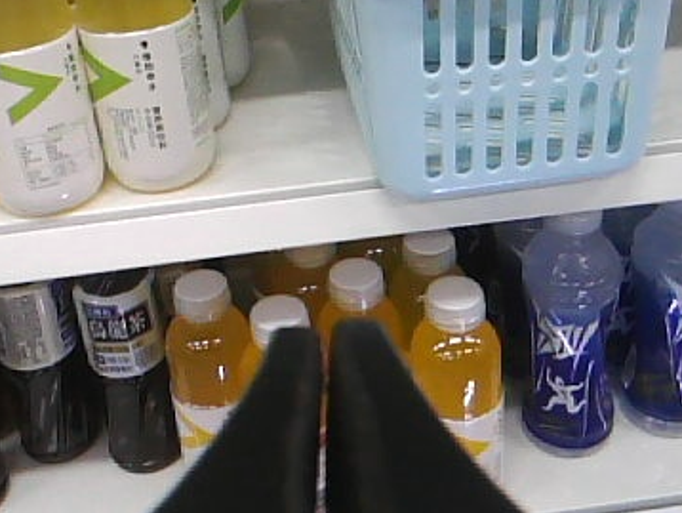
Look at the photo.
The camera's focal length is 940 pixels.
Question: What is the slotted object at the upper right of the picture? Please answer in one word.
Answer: Basket

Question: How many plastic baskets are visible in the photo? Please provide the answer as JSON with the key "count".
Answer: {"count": 1}

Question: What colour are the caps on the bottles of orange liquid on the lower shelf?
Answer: They are white.

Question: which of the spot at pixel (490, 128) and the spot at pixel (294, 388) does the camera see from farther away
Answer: The spot at pixel (490, 128).

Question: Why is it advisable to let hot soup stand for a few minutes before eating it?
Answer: Letting it stand allows it to cool so that it does not burn the mouth.

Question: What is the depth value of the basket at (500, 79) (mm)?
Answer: About 476 millimetres.

